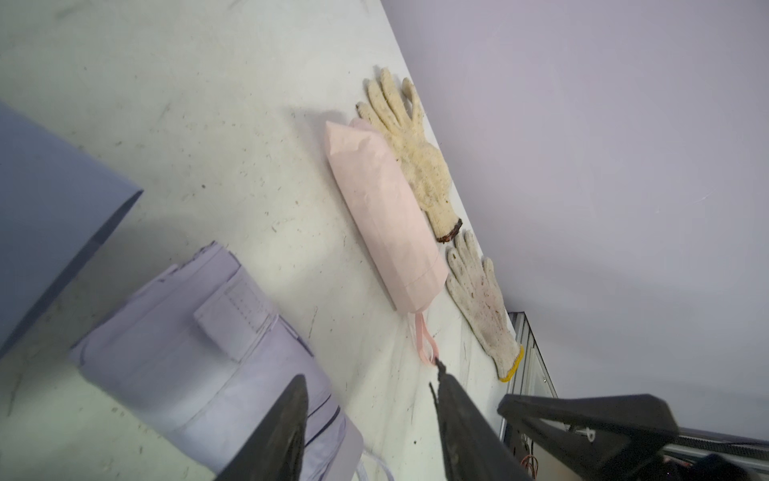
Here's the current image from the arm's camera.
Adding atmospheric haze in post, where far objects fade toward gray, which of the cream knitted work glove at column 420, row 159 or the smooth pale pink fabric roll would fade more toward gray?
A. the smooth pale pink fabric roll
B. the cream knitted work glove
B. the cream knitted work glove
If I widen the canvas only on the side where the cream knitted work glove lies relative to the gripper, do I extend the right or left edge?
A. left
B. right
B. right
